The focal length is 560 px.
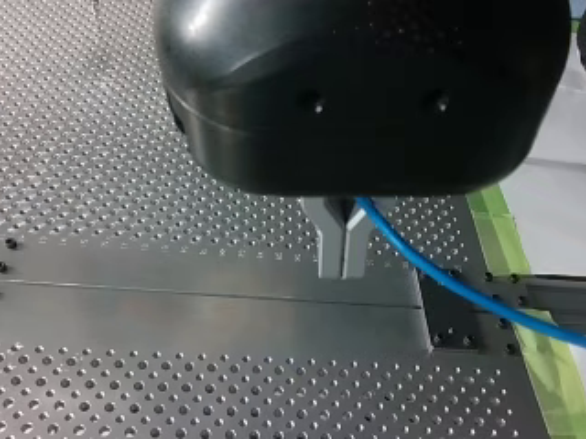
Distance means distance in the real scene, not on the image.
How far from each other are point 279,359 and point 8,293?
0.849 feet

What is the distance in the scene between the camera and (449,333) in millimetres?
545

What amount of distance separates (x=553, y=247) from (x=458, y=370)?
0.227 metres

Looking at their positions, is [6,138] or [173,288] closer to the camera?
[173,288]

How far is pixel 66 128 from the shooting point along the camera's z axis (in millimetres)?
687

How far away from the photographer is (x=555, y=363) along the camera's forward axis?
53.8 cm

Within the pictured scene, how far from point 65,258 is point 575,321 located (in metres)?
0.536

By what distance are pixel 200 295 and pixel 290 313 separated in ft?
0.296

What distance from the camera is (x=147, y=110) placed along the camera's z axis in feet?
2.399

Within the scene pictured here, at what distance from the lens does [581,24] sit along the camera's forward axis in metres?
1.039

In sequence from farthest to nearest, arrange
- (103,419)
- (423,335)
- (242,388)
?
1. (423,335)
2. (242,388)
3. (103,419)

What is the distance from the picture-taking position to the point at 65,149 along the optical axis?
0.663 m

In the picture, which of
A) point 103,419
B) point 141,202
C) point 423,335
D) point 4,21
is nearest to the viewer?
point 103,419

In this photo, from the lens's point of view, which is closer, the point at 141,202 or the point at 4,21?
the point at 141,202

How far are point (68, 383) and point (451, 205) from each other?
0.464 meters

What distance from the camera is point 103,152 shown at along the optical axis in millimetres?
667

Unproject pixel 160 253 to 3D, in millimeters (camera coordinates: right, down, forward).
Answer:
(-137, 35, 575)

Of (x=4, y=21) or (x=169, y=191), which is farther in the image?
(x=4, y=21)

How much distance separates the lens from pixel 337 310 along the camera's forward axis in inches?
21.80

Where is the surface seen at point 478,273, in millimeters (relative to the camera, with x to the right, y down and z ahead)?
(205, 60, 610)

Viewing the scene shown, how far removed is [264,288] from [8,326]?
23.5 centimetres

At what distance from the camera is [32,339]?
492mm

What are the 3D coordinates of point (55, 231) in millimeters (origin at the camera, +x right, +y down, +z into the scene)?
(-244, 12, 578)
